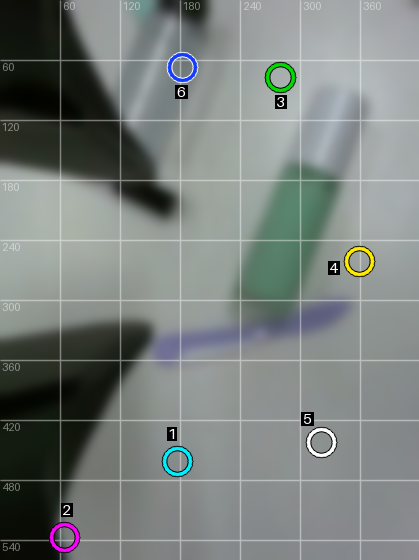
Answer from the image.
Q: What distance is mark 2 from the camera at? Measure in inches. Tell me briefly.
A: About 9.4 inches from the camera.
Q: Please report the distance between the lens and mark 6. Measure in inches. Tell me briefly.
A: I'd estimate 9.1 inches.
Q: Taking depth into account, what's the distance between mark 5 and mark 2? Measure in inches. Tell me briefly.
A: Somewhere around 5.6 inches.
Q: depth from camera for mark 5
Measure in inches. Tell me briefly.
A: That's 9.0 inches.
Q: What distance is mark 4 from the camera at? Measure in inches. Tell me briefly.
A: Around 9.2 inches.
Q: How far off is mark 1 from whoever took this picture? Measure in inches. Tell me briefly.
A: The depth is 9.2 inches.
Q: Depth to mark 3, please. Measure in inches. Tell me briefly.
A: Roughly 9.7 inches from the viewpoint.
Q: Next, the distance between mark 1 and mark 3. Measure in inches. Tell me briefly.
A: That's roughly 8.5 inches.
